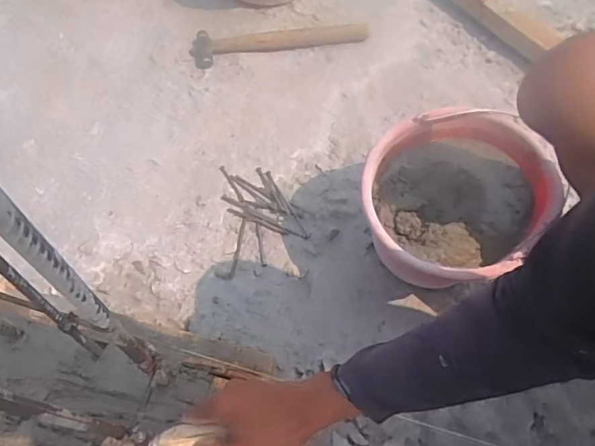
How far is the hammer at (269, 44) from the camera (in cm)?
92.4
